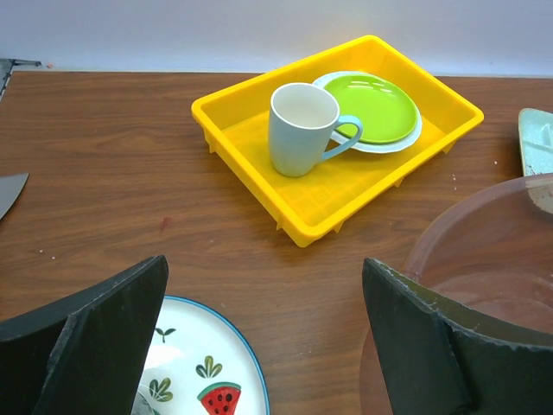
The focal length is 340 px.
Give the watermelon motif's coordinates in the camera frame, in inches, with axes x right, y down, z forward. (-2.0, 6.2, 11.0)
